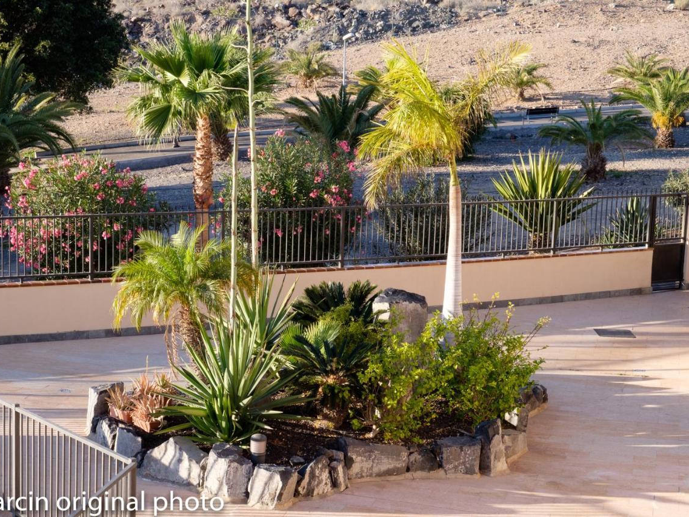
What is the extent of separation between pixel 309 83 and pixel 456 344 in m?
47.1

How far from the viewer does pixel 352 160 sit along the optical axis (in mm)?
20926

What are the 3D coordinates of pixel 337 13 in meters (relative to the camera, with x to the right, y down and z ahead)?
(-0.57, -20.87, 79.50)

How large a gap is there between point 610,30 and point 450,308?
62.6 m

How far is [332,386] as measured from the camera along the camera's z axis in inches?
345

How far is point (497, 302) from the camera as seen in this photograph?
592 inches

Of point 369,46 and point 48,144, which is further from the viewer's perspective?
point 369,46

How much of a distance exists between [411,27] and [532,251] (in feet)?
207

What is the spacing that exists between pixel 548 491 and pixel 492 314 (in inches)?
252

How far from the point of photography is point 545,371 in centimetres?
1178

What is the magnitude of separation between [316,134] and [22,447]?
21.3 meters

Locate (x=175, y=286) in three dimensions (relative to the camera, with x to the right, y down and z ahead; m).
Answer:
(-1.70, 0.28, 9.35)

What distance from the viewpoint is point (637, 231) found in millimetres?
16398

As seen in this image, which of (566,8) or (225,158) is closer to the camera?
(225,158)

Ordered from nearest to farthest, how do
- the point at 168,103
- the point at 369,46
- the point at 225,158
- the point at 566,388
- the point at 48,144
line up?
1. the point at 566,388
2. the point at 168,103
3. the point at 48,144
4. the point at 225,158
5. the point at 369,46

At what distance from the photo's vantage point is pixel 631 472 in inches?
341

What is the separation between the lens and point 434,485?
324 inches

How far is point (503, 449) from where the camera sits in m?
8.59

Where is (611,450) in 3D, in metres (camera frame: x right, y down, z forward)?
(2.62, 1.89, 9.19)

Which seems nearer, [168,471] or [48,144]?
[168,471]

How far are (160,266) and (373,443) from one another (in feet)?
9.55

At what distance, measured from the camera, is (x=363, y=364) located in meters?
8.89

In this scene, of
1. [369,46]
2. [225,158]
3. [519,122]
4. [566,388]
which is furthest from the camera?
[369,46]
